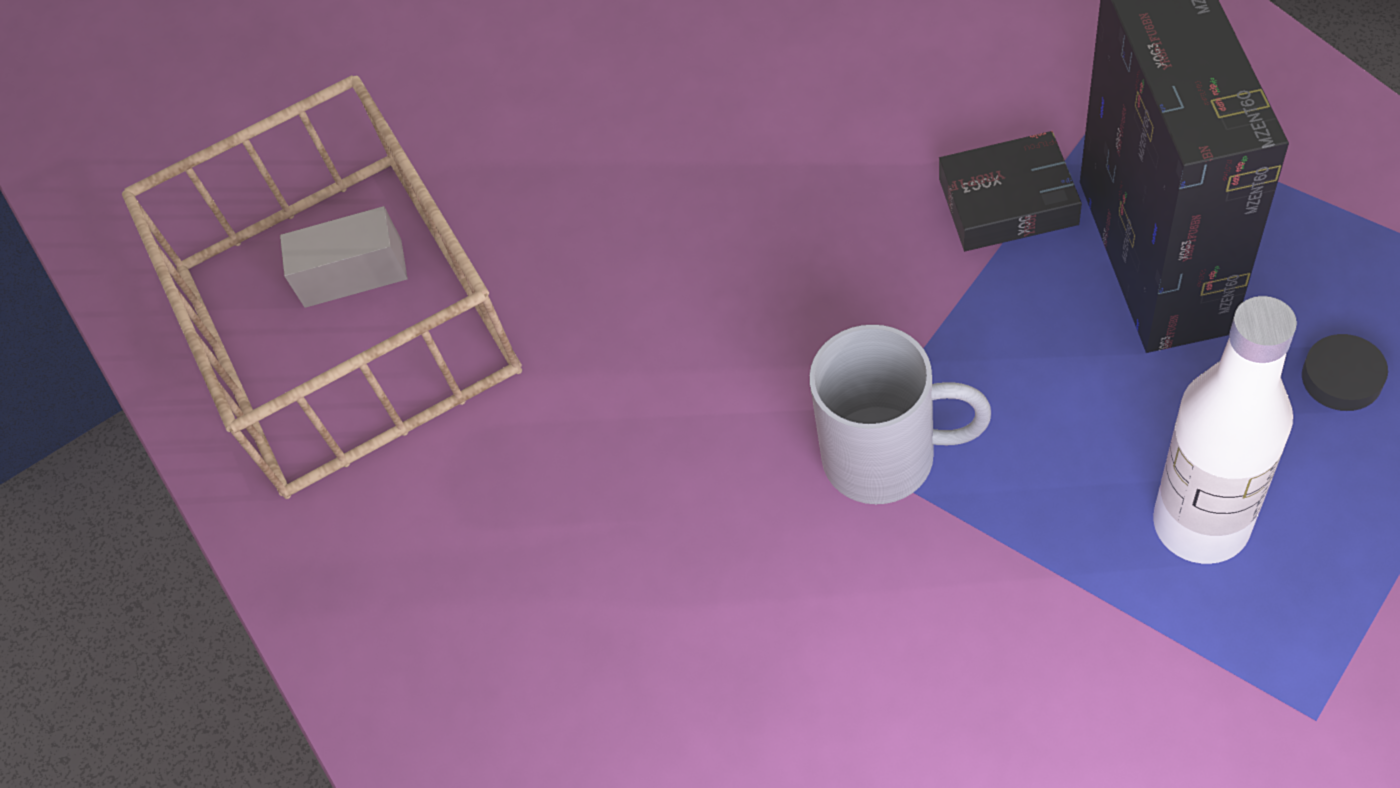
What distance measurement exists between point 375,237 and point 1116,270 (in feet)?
1.76

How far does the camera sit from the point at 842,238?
44.39 inches

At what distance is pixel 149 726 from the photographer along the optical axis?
6.028 ft

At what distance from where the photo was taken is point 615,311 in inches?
44.19

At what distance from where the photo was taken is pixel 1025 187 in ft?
3.59

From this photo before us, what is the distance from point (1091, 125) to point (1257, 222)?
0.16 meters

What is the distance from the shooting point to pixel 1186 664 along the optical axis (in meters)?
0.93

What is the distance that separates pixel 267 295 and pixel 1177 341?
0.67 m

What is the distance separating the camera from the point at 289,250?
1.14 metres

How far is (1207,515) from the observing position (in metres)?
0.91

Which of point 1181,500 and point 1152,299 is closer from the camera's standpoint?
point 1181,500

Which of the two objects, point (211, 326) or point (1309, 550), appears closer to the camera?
point (1309, 550)

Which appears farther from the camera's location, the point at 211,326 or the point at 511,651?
the point at 211,326

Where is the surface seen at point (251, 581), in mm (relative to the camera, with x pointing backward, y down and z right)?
(-1049, 129, -308)

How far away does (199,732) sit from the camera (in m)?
1.82

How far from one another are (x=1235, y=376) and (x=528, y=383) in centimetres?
50.2

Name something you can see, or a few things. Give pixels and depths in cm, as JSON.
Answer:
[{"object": "box", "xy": [1178, 164], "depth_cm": 88.0}, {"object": "bottle", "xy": [1228, 439], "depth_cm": 83.6}]

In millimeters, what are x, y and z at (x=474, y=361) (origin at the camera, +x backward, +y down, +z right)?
(-1117, -24, -165)
